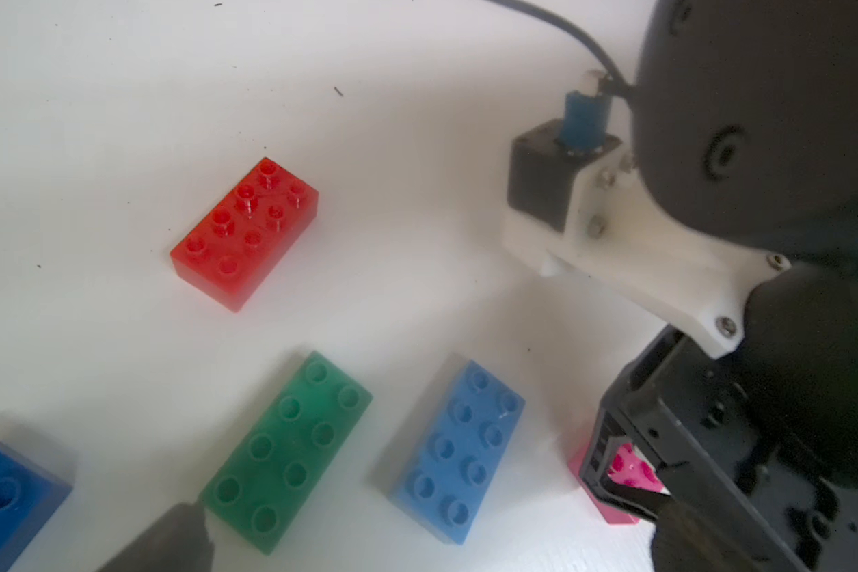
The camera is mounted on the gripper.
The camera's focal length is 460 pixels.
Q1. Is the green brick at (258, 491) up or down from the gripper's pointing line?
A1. down

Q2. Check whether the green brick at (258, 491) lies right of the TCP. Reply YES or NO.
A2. NO

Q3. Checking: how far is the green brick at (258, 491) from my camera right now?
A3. about 6.4 inches

